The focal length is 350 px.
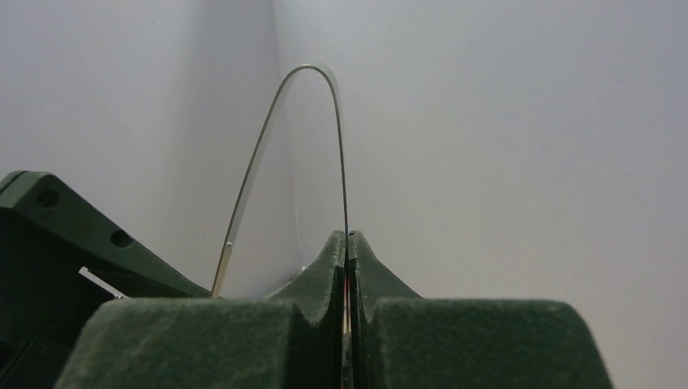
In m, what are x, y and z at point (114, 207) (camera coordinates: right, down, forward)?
(-0.467, 0.013, 0.691)

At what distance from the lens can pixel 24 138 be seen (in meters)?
0.58

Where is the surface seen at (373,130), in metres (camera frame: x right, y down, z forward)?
(0.050, -0.155, 0.780)

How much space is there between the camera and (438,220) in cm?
73.1

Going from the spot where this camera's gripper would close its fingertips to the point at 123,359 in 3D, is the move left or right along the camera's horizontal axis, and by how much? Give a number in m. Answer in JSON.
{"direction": "left", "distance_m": 0.019}

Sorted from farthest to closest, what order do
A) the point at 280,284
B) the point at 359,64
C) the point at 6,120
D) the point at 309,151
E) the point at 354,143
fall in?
the point at 280,284 > the point at 309,151 > the point at 354,143 > the point at 359,64 > the point at 6,120

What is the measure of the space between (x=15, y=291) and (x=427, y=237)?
0.69m

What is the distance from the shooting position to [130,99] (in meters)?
0.68

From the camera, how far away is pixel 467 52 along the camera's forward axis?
0.60m

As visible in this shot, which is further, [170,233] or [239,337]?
[170,233]

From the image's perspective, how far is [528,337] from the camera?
0.03 metres

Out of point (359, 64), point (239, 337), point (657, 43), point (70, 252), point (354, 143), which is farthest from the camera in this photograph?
point (354, 143)

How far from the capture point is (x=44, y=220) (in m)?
0.14

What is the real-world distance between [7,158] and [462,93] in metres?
0.77

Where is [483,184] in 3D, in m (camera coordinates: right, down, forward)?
(0.243, -0.029, 0.647)

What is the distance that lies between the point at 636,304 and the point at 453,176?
0.35 m

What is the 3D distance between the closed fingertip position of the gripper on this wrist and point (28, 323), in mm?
145

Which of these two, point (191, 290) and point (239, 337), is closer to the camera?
point (239, 337)

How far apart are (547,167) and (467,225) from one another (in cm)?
18.5

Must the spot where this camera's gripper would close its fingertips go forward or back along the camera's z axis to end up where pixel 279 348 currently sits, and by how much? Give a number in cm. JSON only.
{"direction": "back", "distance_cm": 11.7}

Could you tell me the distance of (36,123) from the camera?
58.3 cm

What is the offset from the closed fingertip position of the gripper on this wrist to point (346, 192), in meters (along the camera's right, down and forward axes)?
(-0.010, -0.035, 0.742)

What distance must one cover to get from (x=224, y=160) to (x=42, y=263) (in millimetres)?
721

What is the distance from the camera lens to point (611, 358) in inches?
22.71

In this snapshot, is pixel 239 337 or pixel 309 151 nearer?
pixel 239 337

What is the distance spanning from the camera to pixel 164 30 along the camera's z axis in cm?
69.6

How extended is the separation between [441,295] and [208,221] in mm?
571
